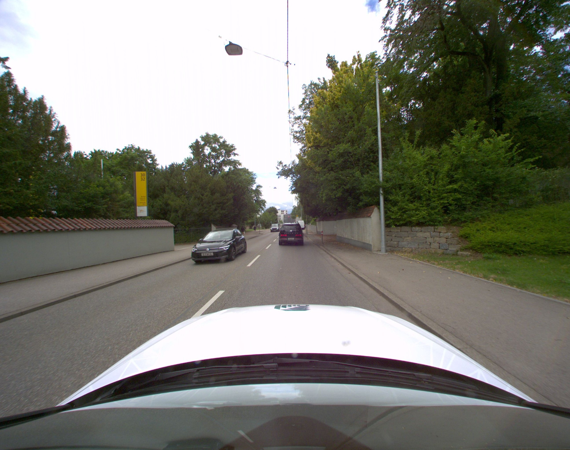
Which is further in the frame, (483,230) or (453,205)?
(453,205)

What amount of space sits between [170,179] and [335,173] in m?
19.9

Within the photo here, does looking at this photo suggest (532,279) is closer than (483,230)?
Yes

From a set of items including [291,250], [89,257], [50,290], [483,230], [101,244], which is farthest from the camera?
[291,250]

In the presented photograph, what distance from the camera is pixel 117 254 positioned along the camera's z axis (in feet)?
33.4

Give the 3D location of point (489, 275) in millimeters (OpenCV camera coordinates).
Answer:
(4906, 1247, 5211)

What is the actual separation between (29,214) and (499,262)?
59.8 feet

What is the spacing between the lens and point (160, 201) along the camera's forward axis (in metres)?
23.1

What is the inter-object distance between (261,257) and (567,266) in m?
9.82

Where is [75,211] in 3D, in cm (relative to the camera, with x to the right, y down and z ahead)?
(-978, -57, 978)

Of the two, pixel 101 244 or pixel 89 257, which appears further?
pixel 101 244

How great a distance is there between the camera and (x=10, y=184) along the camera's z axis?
7.40m

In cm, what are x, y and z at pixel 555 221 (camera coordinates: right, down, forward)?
(954, -8, 763)

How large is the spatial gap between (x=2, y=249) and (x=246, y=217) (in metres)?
42.4

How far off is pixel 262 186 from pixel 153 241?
49.5 m

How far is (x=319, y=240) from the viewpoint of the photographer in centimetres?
1940

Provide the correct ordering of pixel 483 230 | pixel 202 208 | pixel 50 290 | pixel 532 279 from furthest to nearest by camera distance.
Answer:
pixel 202 208 > pixel 483 230 > pixel 50 290 > pixel 532 279

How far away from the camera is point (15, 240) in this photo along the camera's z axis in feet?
21.3

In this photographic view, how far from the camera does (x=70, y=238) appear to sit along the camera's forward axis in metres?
8.11

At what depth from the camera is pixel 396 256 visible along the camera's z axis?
27.7ft

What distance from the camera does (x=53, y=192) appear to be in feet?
28.0

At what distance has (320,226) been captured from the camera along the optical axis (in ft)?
93.0

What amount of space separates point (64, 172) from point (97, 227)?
2.37 meters
